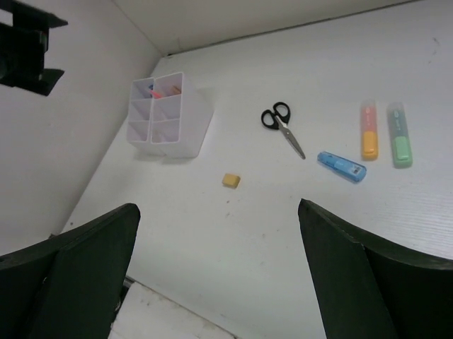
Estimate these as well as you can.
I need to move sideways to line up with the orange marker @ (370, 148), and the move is 23.4 centimetres to the right.
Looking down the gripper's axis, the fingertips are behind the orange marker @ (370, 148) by 23.0 centimetres.
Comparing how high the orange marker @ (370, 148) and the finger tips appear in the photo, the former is higher.
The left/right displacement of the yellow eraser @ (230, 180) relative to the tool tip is 1.2 centimetres to the right.
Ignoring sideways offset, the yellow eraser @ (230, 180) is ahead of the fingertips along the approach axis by 27.0 centimetres.
